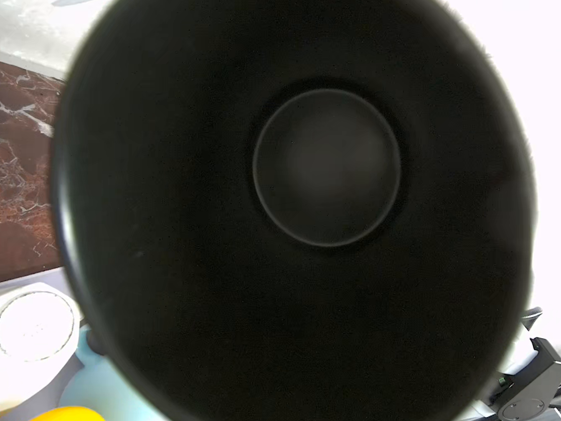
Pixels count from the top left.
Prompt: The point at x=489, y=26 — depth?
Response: about 24.6 inches

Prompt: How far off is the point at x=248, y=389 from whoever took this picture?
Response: about 2.6 inches

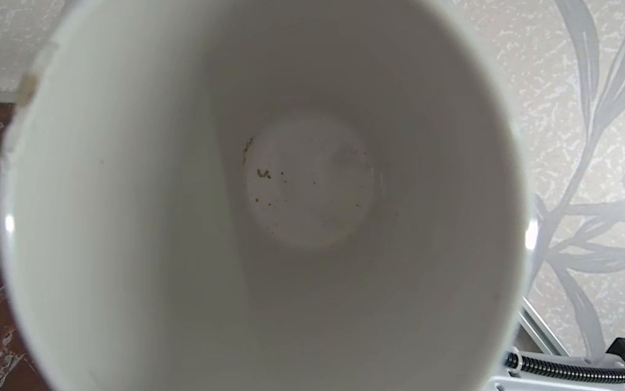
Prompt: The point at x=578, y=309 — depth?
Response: about 27.7 inches

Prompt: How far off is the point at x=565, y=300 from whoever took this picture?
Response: about 27.8 inches

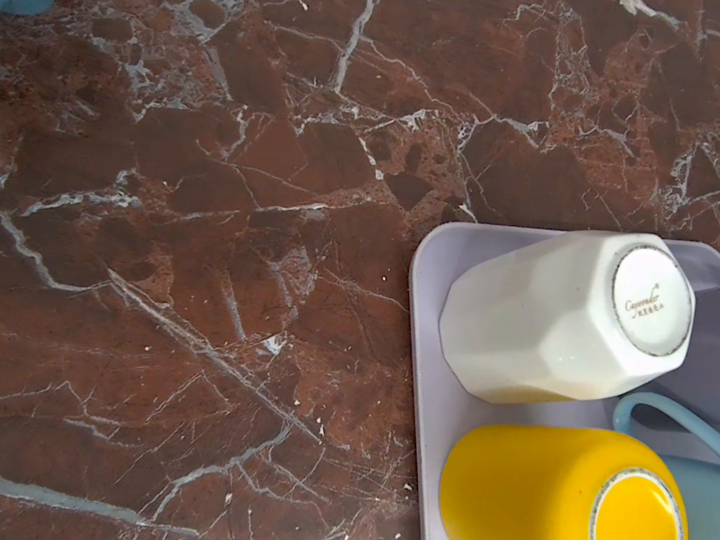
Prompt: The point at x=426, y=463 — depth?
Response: about 11.2 inches

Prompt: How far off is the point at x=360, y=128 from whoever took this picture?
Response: about 12.7 inches

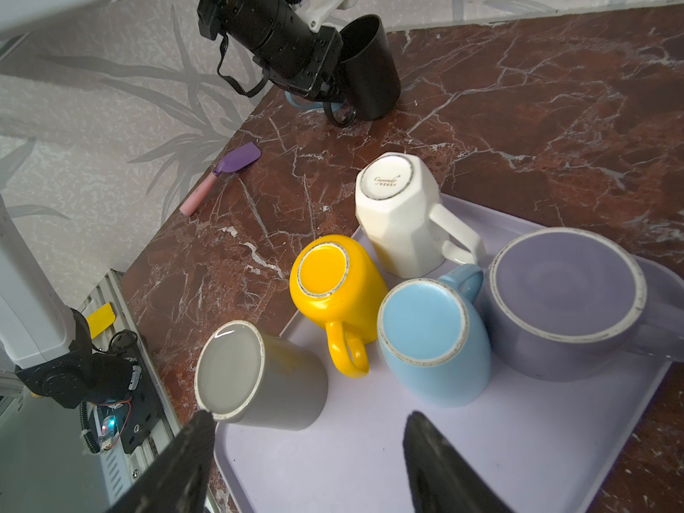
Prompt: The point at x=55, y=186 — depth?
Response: about 19.4 inches

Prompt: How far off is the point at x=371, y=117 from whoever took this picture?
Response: about 18.2 inches

